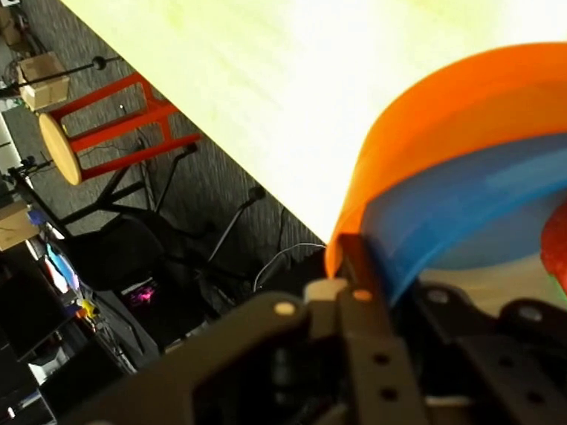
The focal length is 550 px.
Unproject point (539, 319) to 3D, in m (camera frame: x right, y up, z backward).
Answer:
(0.055, -0.023, -0.118)

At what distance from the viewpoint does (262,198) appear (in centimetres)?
275.0

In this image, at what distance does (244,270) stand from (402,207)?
314.0cm

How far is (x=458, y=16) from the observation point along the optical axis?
0.21 m

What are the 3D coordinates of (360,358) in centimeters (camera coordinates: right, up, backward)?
(1.4, -2.6, -9.6)

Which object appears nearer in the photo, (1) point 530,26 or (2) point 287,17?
(1) point 530,26

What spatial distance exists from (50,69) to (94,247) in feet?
8.18

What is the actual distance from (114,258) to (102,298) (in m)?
0.26

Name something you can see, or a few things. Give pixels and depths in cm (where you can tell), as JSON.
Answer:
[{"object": "blue bowl", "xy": [442, 204], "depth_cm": 12.7}, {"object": "orange bowl", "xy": [540, 85]}]

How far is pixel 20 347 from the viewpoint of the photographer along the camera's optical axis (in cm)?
314.1

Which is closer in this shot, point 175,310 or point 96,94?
point 96,94

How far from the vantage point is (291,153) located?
1.164 ft

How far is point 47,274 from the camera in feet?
13.78

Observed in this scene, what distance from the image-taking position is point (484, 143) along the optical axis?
129mm

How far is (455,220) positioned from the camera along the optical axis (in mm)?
122

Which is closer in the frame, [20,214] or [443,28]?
[443,28]

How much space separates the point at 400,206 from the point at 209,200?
3.12m

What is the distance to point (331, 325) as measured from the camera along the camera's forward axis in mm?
121
